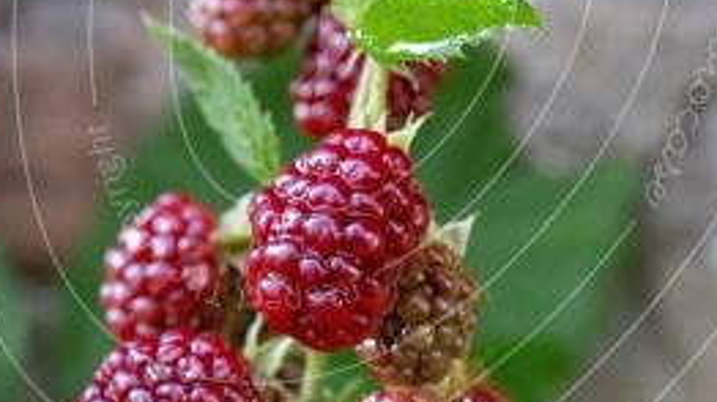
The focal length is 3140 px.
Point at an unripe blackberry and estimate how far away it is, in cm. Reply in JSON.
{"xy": [335, 239], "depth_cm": 25.1}
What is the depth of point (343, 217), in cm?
25.2
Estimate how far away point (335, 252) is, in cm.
25.1
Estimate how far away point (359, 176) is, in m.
0.254
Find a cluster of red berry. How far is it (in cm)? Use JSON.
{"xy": [335, 244], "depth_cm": 25.1}
